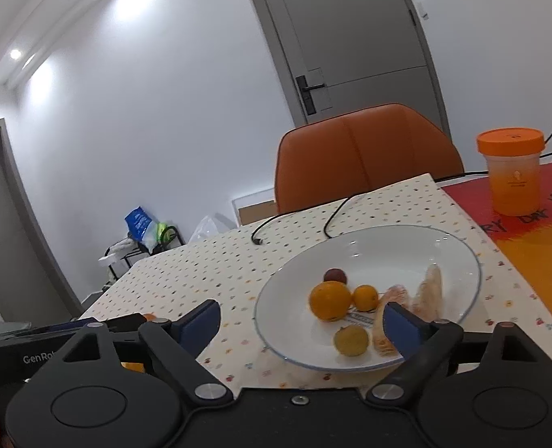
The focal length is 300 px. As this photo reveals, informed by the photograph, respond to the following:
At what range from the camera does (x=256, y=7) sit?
1413 mm

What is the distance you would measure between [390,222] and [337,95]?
4.423 ft

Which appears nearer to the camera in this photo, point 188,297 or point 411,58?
point 188,297

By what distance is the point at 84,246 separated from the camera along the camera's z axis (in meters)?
2.274

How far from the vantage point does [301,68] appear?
1.522 m

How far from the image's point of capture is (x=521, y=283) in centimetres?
19.9

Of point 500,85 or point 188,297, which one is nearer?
point 188,297

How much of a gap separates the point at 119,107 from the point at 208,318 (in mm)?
2136

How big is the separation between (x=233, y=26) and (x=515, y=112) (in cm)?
151.9

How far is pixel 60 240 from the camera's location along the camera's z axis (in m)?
2.304

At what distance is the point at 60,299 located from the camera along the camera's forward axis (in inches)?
87.87

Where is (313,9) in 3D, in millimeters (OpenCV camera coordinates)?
(183, -1211, 1376)

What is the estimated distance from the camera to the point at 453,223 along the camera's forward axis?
345 millimetres

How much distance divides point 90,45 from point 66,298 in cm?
214.9

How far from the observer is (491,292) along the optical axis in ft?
0.694

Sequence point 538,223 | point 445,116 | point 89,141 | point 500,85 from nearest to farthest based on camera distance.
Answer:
point 538,223 → point 500,85 → point 445,116 → point 89,141

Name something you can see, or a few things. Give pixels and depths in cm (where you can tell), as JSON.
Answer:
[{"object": "yellowish small fruit", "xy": [351, 340], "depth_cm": 20.9}, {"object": "mandarin", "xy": [330, 301], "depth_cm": 25.1}, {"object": "dark round fruit", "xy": [335, 276]}, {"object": "smaller orange fruit", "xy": [365, 297], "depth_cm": 24.8}, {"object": "white plate", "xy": [445, 249], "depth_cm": 25.7}, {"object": "orange-lidded jar", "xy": [512, 172], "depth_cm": 28.5}]

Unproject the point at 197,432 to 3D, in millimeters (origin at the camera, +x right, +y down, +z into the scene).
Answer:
(-15, 38, 44)
